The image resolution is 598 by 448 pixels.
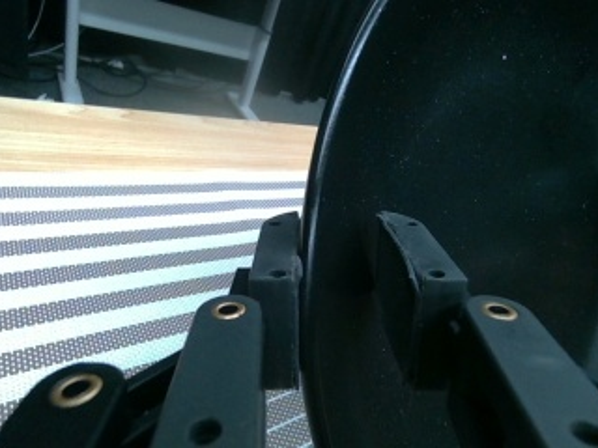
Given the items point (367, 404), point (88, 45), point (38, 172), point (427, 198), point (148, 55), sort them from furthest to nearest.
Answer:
point (148, 55), point (88, 45), point (38, 172), point (427, 198), point (367, 404)

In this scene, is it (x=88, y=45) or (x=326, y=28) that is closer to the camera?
(x=88, y=45)

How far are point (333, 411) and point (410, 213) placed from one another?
0.066 m

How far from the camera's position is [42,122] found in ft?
0.969

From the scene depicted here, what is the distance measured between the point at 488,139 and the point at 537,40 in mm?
41

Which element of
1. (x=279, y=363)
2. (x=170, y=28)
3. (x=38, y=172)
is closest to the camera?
(x=279, y=363)

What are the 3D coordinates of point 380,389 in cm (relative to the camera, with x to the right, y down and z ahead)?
(2.1, 4.3, 10.4)

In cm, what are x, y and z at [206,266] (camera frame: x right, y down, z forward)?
(-5.6, 2.6, 24.7)

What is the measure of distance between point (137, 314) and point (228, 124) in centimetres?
24.5

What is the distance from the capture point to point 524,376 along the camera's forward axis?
5.5 centimetres

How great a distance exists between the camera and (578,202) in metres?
0.179

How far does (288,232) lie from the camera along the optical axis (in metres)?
0.095

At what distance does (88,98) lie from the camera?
4.993 feet

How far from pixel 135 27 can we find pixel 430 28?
1679mm

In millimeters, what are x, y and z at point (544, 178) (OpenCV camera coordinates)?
(104, -19, 171)

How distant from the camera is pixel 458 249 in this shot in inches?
5.81

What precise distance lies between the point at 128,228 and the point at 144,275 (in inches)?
1.51

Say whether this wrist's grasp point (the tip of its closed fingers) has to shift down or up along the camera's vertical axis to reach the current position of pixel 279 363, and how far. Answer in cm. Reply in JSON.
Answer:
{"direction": "down", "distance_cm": 1.9}

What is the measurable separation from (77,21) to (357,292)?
1.652m

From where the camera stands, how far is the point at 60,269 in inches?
8.20

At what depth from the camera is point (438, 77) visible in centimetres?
12.7

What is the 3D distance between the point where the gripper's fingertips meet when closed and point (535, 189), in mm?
108

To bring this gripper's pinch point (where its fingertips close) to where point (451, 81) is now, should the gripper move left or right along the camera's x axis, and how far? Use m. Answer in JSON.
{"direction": "right", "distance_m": 0.040}

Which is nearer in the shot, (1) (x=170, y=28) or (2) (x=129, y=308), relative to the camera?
(2) (x=129, y=308)

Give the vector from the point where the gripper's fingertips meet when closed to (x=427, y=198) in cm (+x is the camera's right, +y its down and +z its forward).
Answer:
(3.3, -1.6, 2.3)

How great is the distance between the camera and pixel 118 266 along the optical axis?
22.3 cm
